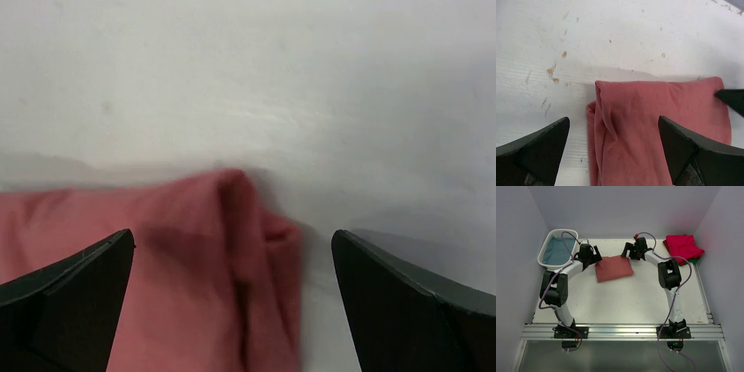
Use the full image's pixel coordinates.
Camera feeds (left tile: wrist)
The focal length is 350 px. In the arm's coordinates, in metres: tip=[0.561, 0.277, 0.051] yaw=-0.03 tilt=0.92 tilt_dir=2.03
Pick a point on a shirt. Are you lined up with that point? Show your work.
Shirt: pixel (184, 279)
Spot straight below the gripper: (232, 238)
Error right in the image ≈ -0.018 m
Error up in the image ≈ -0.019 m
Image right, in the arm's axes = (cos(yaw), sin(yaw)) = (cos(-0.03), sin(-0.03)) = (1.000, -0.030)
Image up, in the arm's axes = (-sin(yaw), cos(yaw)) = (0.030, 1.000)
Move = error right × image right + error up × image up = -0.018 × (1.000, -0.030) + (-0.019) × (0.030, 1.000) = (-0.019, -0.018) m
New position = tip + move = (0.561, 0.277) + (-0.019, -0.018) = (0.542, 0.259) m
Length of the move = √((-0.019)² + (-0.018)²) = 0.026 m
Lined up (within 0.02 m)? 0.026 ≥ 0.02, so no
